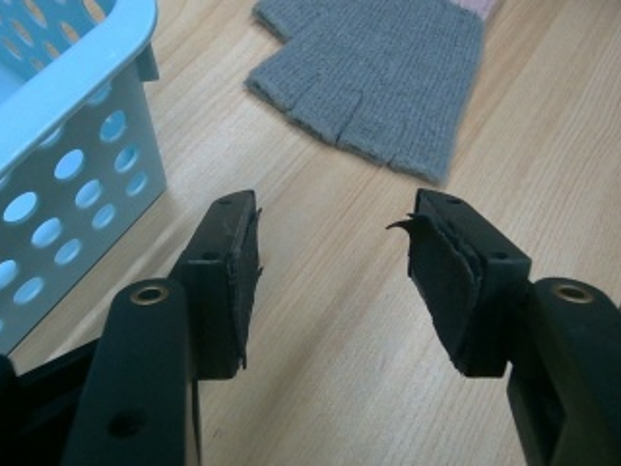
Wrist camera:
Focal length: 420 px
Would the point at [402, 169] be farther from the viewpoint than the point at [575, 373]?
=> Yep.
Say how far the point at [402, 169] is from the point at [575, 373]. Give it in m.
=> My estimate is 0.131 metres.
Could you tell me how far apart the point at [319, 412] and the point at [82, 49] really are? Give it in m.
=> Close to 0.121 metres.
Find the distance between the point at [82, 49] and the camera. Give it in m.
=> I'd estimate 0.085 metres.
